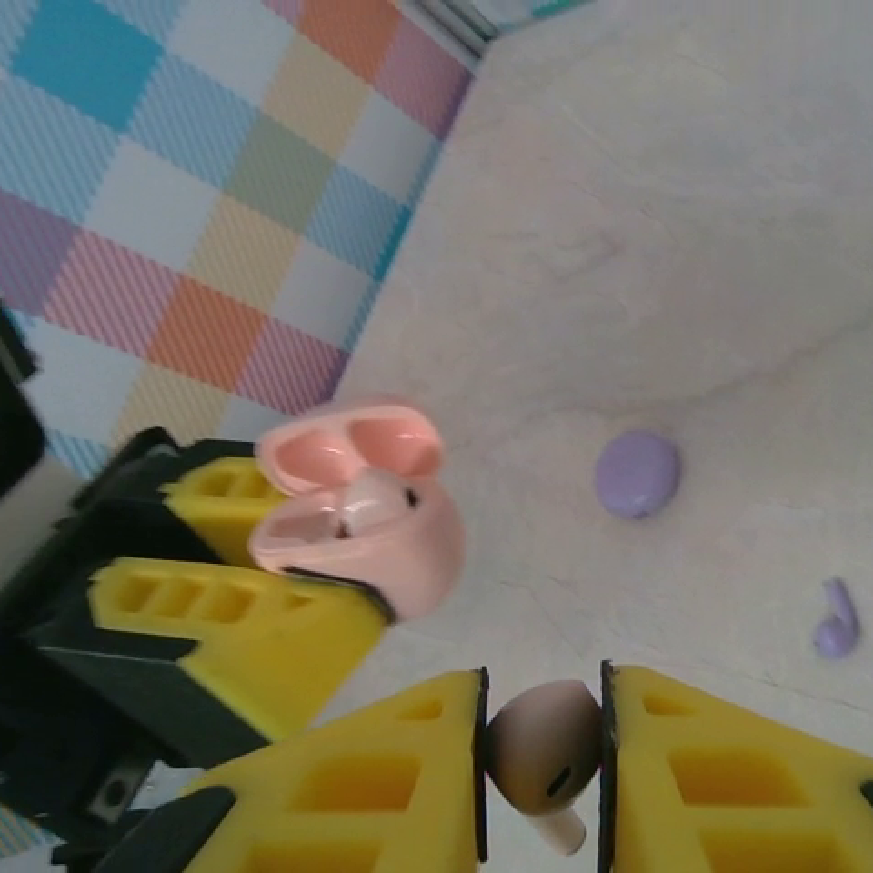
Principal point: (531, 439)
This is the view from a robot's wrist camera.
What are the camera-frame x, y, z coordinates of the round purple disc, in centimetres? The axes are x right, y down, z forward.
5.7, 1.4, 38.2
